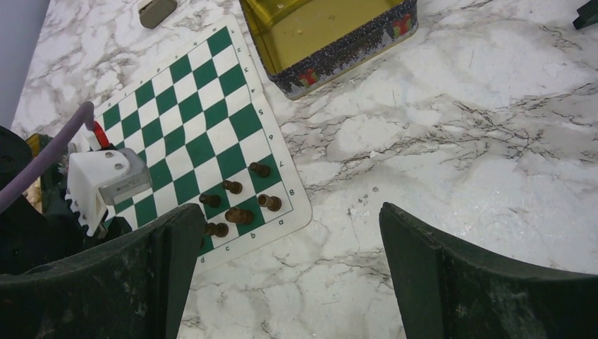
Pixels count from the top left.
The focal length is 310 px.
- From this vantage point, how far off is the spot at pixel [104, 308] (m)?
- Around 0.076 m.
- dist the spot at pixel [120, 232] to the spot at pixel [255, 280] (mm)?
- Estimated: 145 mm.
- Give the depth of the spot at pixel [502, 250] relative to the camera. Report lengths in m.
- About 0.260 m from the camera.
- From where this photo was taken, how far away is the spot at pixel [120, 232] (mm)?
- 278 mm from the camera.
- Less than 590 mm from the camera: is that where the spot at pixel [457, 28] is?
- yep
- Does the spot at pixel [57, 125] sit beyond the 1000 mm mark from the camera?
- nope
